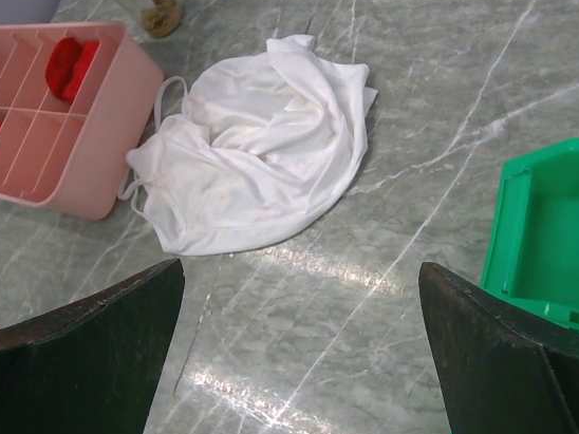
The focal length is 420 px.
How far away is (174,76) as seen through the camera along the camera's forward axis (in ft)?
1.825

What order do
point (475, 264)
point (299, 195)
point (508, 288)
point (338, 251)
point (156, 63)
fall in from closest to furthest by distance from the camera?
point (508, 288) → point (475, 264) → point (338, 251) → point (299, 195) → point (156, 63)

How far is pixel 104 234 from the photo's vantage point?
51.7 centimetres

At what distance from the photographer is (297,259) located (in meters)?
0.402

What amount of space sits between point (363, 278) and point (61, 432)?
0.307 meters

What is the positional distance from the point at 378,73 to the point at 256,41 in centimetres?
17.2

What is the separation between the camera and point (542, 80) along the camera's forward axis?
0.359 meters

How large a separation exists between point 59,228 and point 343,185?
38.6 cm

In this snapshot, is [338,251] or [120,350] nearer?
[120,350]

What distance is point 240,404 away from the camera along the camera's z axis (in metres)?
0.380

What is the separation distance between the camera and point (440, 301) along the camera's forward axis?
12.2cm

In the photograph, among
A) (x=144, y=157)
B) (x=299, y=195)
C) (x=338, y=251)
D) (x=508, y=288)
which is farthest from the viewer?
(x=144, y=157)

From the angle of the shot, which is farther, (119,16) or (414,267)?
(119,16)

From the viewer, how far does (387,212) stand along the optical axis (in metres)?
0.380

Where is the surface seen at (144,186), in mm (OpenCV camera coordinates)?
(-172, -36, 502)

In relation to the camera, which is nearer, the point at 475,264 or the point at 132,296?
the point at 132,296

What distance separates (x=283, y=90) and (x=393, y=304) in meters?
0.258

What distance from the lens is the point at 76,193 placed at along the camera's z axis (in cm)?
46.7

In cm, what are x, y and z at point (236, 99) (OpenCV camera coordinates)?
(-6.0, -13.2, 47.2)

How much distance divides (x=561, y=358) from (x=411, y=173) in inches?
13.16

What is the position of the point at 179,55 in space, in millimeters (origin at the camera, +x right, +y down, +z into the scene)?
(-148, -217, 566)

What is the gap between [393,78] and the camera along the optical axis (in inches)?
16.59

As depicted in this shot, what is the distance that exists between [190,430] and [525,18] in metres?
0.505
